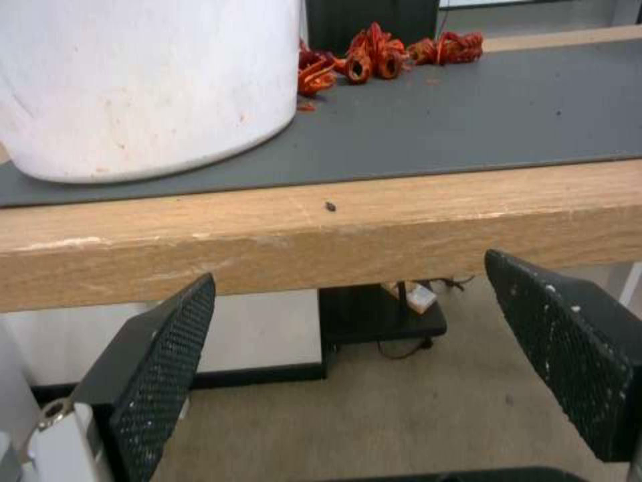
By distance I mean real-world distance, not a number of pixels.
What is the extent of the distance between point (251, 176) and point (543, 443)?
1037mm

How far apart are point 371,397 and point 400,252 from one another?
94.9cm

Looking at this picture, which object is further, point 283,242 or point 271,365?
point 271,365

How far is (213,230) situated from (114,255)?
0.135 ft

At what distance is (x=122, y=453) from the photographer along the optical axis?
0.07m

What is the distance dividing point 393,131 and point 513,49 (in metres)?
0.41

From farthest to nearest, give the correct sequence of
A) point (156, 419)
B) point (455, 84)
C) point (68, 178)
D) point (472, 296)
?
point (472, 296)
point (455, 84)
point (68, 178)
point (156, 419)

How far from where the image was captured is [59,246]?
0.13m

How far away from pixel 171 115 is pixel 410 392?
100.0 cm

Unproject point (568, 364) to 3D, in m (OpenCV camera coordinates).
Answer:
(0.060, 0.022, 0.077)

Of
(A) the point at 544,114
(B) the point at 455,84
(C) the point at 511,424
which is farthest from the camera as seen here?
(C) the point at 511,424

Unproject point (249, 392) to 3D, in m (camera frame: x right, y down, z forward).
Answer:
(-0.224, 0.359, 1.045)

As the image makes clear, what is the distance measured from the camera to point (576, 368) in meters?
0.07

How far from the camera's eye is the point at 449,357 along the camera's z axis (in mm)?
1094

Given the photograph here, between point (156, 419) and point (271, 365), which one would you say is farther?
point (271, 365)

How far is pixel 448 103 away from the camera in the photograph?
0.834 ft

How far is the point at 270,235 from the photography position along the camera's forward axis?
5.09 inches

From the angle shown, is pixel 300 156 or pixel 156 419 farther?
pixel 300 156

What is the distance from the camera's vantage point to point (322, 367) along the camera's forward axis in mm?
1060

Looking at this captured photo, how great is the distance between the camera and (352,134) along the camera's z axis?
8.17 inches

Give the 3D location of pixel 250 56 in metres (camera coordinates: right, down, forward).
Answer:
(-0.036, -0.073, 0.169)

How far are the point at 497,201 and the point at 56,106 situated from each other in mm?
197

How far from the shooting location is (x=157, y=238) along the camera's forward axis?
0.13 m
